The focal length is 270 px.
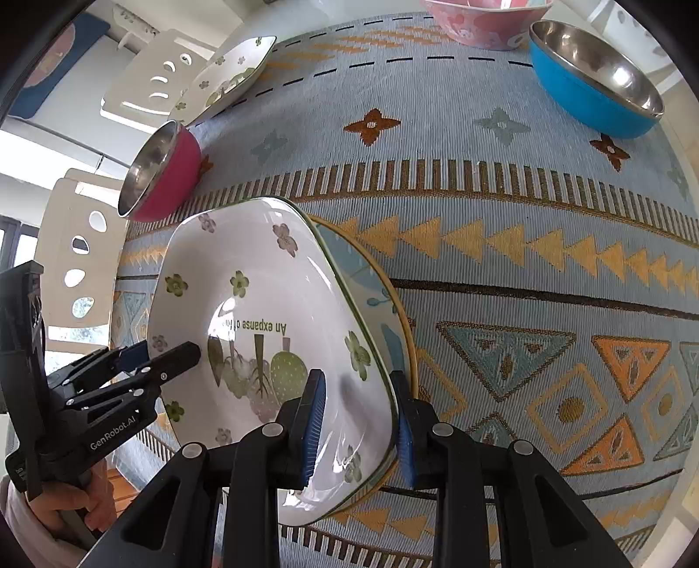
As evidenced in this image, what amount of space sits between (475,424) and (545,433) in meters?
0.057

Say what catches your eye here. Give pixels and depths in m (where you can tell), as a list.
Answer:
- pink bowl (480, 17)
- red steel bowl (160, 171): 0.229 m
- blue steel bowl (594, 88)
- yellow-rimmed blue plate (375, 288)

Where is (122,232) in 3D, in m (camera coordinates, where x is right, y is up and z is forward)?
(-0.427, 0.134, 0.366)

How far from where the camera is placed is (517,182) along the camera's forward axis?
6.50 inches

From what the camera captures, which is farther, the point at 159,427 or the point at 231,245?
the point at 159,427

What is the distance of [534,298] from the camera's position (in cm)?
15.5

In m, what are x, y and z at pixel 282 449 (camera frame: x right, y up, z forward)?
(-0.020, -0.044, 0.071)

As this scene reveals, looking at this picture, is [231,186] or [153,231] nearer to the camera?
[231,186]

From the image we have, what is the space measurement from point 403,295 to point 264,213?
108mm

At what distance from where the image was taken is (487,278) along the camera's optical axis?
0.552ft

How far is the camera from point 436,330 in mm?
177

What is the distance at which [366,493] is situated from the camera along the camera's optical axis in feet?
0.454

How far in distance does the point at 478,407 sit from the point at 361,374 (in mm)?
105

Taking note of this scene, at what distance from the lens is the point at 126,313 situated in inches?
13.57

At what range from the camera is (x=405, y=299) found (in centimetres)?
18.7

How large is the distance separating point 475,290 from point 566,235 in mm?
88

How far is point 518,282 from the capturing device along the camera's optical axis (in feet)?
0.523

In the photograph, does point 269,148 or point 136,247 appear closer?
point 269,148
